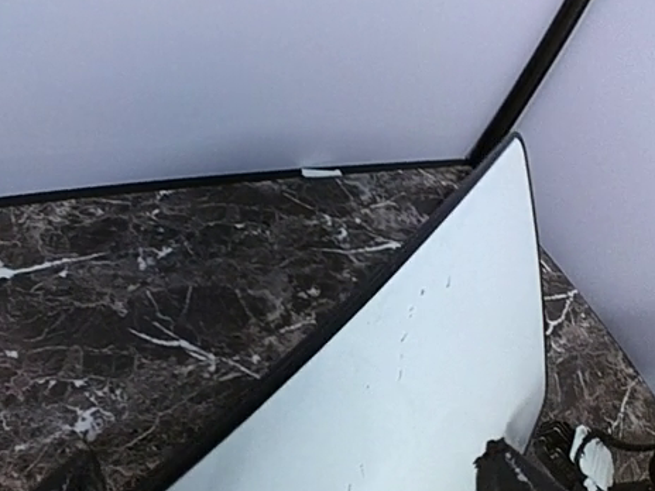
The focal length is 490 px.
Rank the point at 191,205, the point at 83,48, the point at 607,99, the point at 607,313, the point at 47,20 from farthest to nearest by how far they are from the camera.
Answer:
the point at 607,313
the point at 607,99
the point at 191,205
the point at 83,48
the point at 47,20

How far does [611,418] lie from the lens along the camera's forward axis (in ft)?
1.778

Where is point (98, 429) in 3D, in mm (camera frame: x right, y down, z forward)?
(-171, 143, 322)

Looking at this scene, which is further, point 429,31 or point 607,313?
point 607,313

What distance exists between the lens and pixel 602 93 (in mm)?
693

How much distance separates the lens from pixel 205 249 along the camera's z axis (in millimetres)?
486

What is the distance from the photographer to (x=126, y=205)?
1.587 ft

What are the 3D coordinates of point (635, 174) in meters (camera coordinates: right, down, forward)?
(0.501, -0.107, 0.671)

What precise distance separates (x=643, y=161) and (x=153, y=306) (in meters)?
0.730

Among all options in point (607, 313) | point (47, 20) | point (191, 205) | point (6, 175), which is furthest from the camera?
point (607, 313)

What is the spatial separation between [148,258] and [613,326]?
73.7 centimetres

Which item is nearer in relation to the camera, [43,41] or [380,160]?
[43,41]

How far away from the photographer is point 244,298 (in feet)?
1.524

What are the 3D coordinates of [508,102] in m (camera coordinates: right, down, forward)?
(0.338, -0.258, 0.824)

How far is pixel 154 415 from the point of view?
350 millimetres

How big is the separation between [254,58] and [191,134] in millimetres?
114

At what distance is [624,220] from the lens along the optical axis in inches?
27.51

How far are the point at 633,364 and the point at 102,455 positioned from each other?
0.724 m

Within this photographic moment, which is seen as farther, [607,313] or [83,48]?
[607,313]

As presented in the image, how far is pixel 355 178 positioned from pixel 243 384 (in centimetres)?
36.7

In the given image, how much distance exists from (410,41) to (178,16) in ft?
1.033

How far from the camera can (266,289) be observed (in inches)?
19.02

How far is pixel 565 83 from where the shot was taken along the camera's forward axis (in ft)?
2.443
